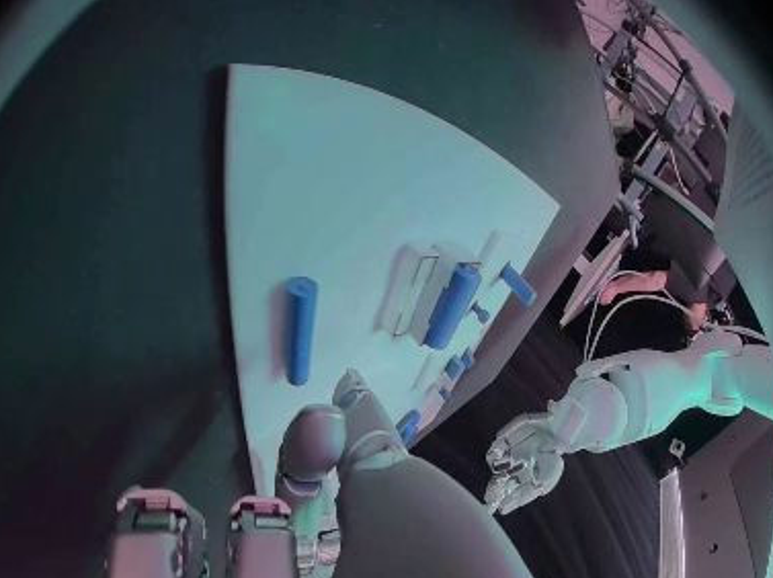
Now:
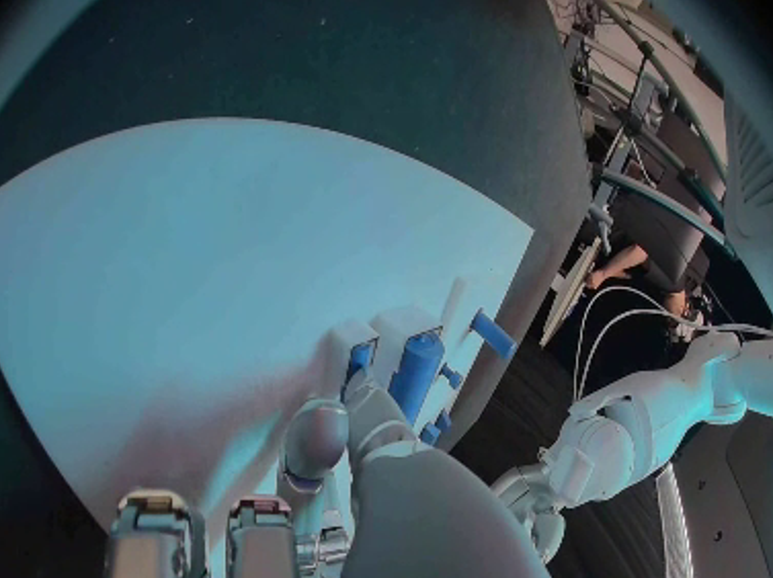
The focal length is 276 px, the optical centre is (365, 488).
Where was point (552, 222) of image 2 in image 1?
[579, 203]
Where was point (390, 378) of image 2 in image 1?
[439, 293]
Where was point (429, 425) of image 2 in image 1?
[456, 357]
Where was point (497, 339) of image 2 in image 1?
[523, 290]
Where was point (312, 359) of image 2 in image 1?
[391, 260]
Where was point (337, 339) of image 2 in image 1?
[409, 252]
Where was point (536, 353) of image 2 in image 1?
[554, 332]
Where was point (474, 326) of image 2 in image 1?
[503, 276]
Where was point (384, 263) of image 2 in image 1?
[446, 205]
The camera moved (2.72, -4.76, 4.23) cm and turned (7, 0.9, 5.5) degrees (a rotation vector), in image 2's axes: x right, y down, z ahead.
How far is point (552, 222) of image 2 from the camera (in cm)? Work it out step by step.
Match in image 1: (579, 203)
Lens distortion: too large to triangulate
Depth: about 25.5 cm
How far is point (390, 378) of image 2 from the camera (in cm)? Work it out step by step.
Match in image 1: (439, 293)
Lens distortion: too large to triangulate
Depth: about 14.7 cm
